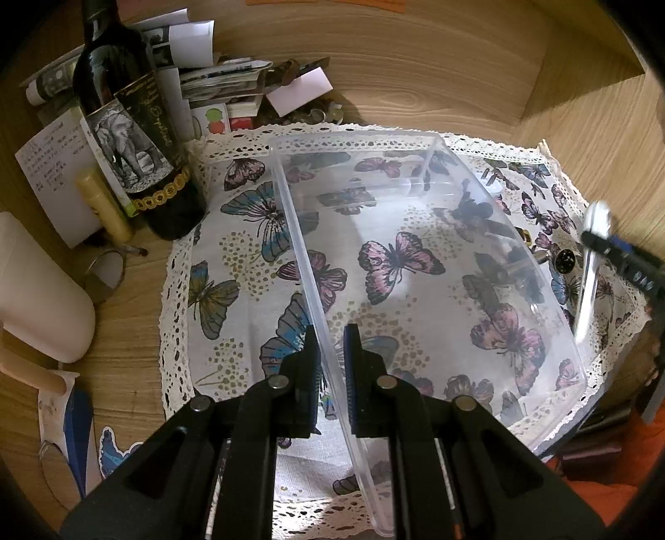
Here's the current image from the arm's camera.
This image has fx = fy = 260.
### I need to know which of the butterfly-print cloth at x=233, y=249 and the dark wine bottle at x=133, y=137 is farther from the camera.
Of the butterfly-print cloth at x=233, y=249 and the dark wine bottle at x=133, y=137, the one sitting further away is the butterfly-print cloth.

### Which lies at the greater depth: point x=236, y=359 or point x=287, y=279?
Looking at point x=236, y=359 and point x=287, y=279, the one further back is point x=287, y=279.

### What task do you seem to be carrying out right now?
I seem to be handling a clear plastic container or lid over a cloth-covered table, though whether I'm picking it up or putting it down isn't clear.

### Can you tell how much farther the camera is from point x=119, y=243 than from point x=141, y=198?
The distance from the camera to point x=119, y=243 exceeds that to point x=141, y=198 by 4.8cm.

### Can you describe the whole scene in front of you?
My dark gripper fingers reach toward a clear, rectangular plastic container or lid above a lace-edged cloth printed with butterflies. The cloth lies on a wooden surface, with a dark bottle, papers and other clutter toward the back left. On the right there are a shiny metal object and part of another dark device.

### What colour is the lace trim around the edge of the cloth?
The lace trim is white or cream.

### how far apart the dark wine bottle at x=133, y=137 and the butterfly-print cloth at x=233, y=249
Between the dark wine bottle at x=133, y=137 and the butterfly-print cloth at x=233, y=249, the distance is 13.3cm.

